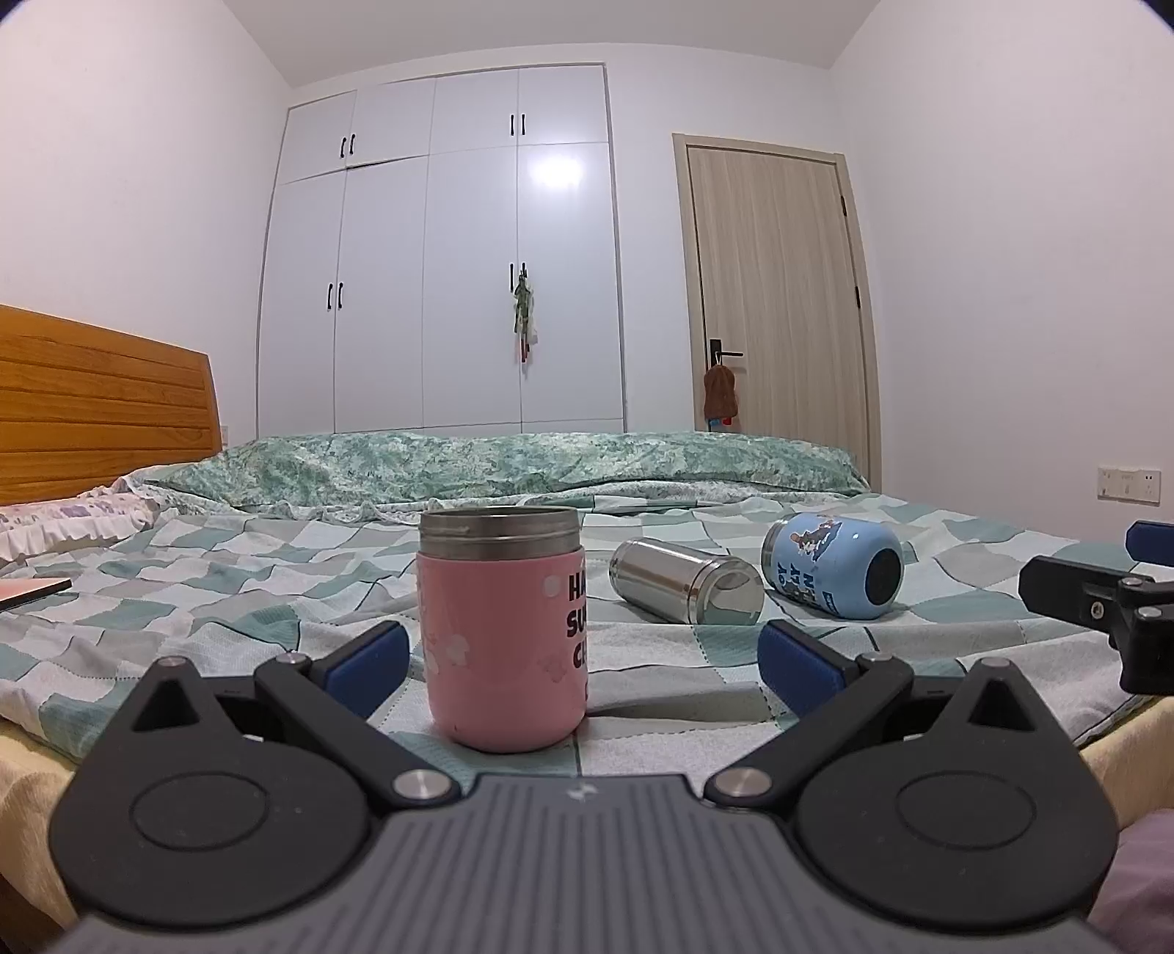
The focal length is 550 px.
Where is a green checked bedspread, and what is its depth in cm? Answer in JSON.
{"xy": [226, 591], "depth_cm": 50.5}
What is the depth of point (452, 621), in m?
0.23
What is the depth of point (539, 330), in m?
2.23
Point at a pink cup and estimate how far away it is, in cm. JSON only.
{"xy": [499, 574], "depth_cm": 22.4}
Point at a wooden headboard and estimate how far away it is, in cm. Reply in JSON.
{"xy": [144, 389], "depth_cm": 133.0}
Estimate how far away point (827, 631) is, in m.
0.31
